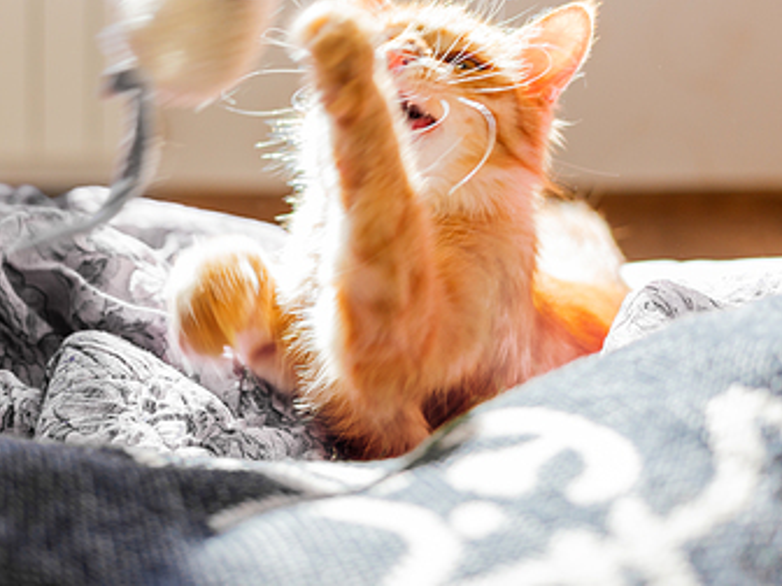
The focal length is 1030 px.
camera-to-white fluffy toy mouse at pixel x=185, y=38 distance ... 34 cm.
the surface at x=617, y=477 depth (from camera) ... 28 cm.
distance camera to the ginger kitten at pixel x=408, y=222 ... 38 cm.
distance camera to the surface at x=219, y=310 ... 44 cm.
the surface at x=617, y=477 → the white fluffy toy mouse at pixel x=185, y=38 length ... 19 cm.
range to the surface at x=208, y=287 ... 44 cm.
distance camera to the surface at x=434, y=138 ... 41 cm.
